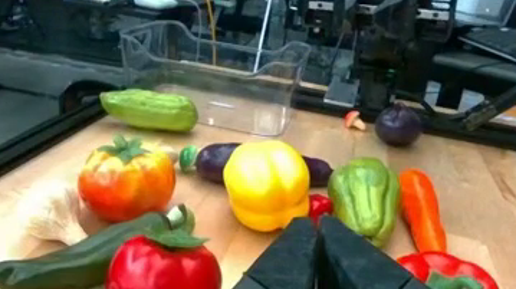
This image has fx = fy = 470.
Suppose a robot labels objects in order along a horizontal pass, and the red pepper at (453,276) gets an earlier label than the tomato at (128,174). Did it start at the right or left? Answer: right
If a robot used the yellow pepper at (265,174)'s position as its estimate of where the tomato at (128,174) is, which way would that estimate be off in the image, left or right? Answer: right
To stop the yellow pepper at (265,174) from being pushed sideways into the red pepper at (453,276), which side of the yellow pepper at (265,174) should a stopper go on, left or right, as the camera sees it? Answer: right
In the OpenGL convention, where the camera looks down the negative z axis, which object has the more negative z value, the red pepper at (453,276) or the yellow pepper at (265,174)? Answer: the yellow pepper
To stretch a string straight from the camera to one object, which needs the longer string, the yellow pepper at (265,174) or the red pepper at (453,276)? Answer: the yellow pepper
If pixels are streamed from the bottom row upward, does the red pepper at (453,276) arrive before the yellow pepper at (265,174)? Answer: yes
